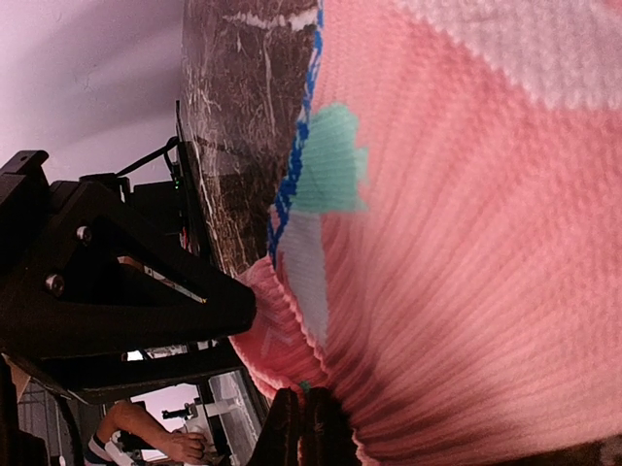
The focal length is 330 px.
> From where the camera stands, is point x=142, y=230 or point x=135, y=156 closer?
Point x=142, y=230.
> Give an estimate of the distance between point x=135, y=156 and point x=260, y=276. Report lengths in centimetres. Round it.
Approx. 54 centimetres.
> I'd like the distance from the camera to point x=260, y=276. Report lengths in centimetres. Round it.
Approx. 12 centimetres.
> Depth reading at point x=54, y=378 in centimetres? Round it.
Approx. 9 centimetres.
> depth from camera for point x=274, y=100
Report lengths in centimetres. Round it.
Approx. 11 centimetres.
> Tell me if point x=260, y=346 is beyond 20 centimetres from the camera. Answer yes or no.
No.
